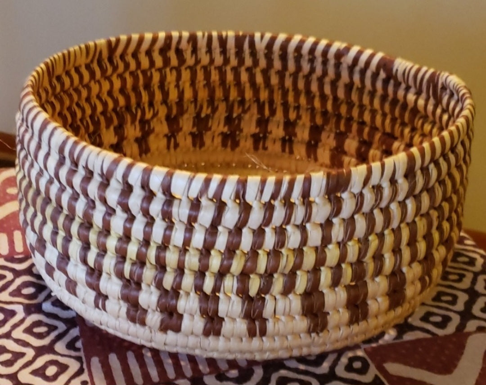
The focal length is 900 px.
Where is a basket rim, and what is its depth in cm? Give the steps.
Pixel: (159, 173)
Edge pixels: (16, 118), (468, 129)
Apparent size = √((468 − 16)² + (129 − 118)²) = 452 px
Physical size ≈ 22.2 cm
Distance = focal length × physical size / apparent size = 900 × 22.2 / 452 = 44.2 cm
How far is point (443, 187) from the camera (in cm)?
46.2
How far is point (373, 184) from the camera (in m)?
0.426
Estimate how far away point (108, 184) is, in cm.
42.5
